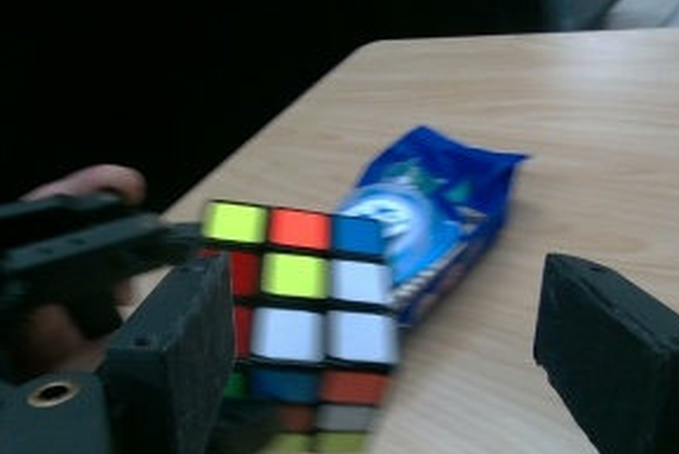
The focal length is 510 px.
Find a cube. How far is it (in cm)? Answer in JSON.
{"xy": [313, 288], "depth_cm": 14.1}
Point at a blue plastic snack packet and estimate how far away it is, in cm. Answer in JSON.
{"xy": [433, 189], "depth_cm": 35.8}
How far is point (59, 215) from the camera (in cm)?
17.5
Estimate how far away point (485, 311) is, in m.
0.292
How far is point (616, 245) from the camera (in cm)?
29.0
